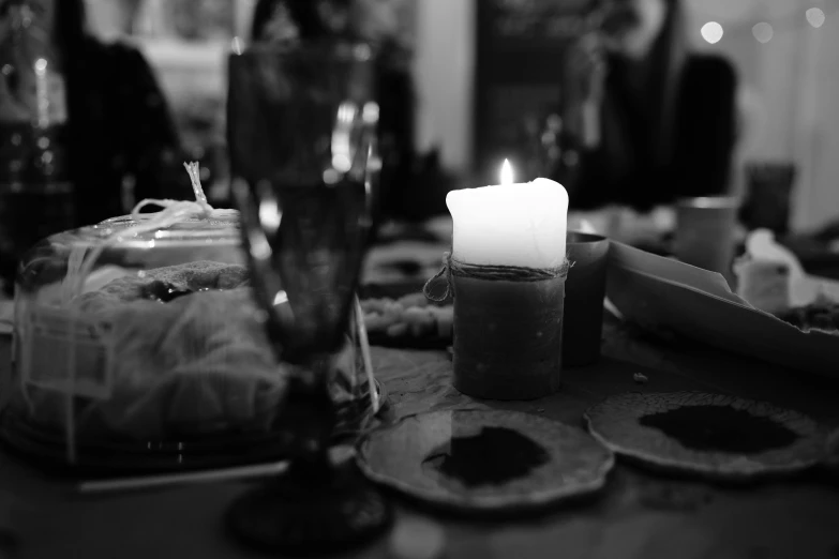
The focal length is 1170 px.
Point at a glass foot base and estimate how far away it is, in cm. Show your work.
Location: (311, 515)
Endpoints: (227, 519), (392, 511)
Span in pixels = √((392 - 227)² + (519 - 511)²) = 165 px
Actual span ≈ 6.5 cm
Distance from the camera = focal length · actual span / span in pixels = 1170 · 6.5 / 165 = 46.1 cm
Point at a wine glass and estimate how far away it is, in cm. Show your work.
Location: (304, 271)
Endpoints: (300, 48), (313, 549)
Span in pixels = √((313 - 300)² + (549 - 48)²) = 501 px
Actual span ≈ 19.6 cm
Distance from the camera = focal length · actual span / span in pixels = 1170 · 19.6 / 501 = 45.8 cm
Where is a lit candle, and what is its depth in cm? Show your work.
Location: (508, 287)
Endpoints: (506, 398), (508, 163)
Span in pixels = √((508 - 506)² + (398 - 163)²) = 235 px
Actual span ≈ 12.0 cm
Distance from the camera = focal length · actual span / span in pixels = 1170 · 12.0 / 235 = 59.7 cm
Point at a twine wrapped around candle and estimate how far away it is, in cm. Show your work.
Location: (488, 274)
Endpoints: (425, 282), (572, 265)
Span in pixels = √((572 - 425)² + (282 - 265)²) = 148 px
Actual span ≈ 7.5 cm
Distance from the camera = focal length · actual span / span in pixels = 1170 · 7.5 / 148 = 59.3 cm
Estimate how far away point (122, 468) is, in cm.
49.5
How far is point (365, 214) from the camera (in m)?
0.470
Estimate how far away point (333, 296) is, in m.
0.461
